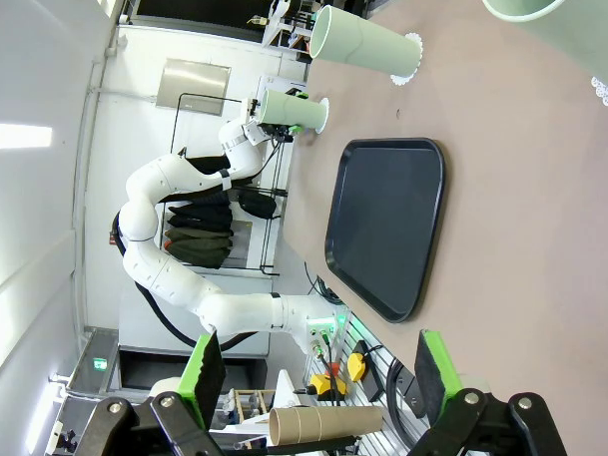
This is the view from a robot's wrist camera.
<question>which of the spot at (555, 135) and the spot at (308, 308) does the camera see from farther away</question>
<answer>The spot at (308, 308).</answer>
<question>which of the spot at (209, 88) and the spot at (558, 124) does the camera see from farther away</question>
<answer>The spot at (209, 88).</answer>
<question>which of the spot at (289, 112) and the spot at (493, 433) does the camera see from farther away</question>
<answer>The spot at (289, 112).</answer>
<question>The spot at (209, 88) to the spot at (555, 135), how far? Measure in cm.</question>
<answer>426.7 centimetres.</answer>
